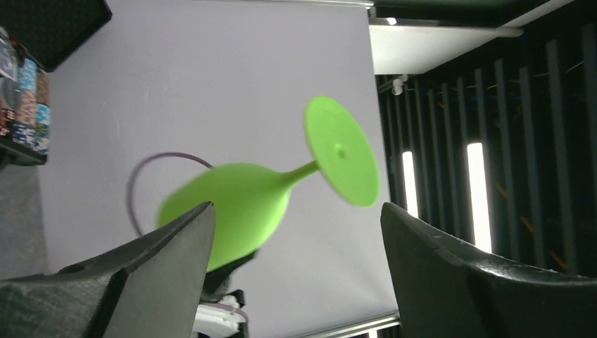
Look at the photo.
Q: From point (376, 131), how far is point (412, 130) in meters? A rough figure will do.
A: Approx. 1.8 meters.
Q: Could you estimate how far point (398, 127) is from the camera in meters? A rough figure will do.
A: Approx. 2.8 meters.
Q: I want to know how far point (476, 210) is from the camera. Use meters. A rough figure will do.
A: Approx. 2.0 meters.
